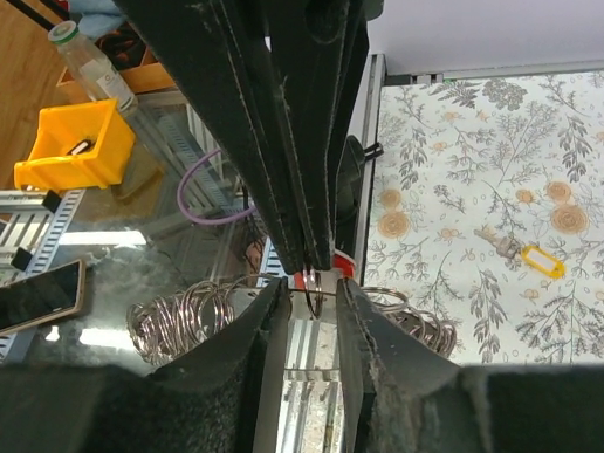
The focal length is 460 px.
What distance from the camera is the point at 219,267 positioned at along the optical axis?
60.6 cm

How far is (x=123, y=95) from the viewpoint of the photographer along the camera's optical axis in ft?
2.603

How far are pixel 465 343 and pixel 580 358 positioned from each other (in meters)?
0.109

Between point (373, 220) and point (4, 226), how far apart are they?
65.0 cm

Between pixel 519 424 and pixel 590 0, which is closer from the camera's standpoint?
pixel 519 424

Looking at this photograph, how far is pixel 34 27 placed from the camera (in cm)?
209.6

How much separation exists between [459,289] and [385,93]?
33.9 centimetres

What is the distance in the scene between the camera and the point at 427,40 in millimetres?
704

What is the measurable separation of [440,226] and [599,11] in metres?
0.390

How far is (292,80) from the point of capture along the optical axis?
0.331 feet

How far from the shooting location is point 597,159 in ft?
1.805

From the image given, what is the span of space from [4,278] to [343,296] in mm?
733

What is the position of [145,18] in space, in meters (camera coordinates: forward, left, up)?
(0.089, 0.030, 0.040)

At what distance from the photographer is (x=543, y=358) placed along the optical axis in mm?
449

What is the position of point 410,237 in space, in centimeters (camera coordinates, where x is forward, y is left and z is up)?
(56.0, -13.3, -1.3)

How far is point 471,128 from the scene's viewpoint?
0.623 metres

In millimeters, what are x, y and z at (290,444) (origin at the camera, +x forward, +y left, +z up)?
(469, 11, -224)

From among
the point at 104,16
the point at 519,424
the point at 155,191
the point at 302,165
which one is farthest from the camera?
the point at 104,16

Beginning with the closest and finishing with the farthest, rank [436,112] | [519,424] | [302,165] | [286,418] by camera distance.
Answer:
1. [519,424]
2. [302,165]
3. [286,418]
4. [436,112]

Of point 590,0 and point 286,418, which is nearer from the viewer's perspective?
point 286,418

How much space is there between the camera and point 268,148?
11.4 centimetres

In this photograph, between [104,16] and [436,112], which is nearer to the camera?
[436,112]

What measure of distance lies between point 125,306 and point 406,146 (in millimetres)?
438
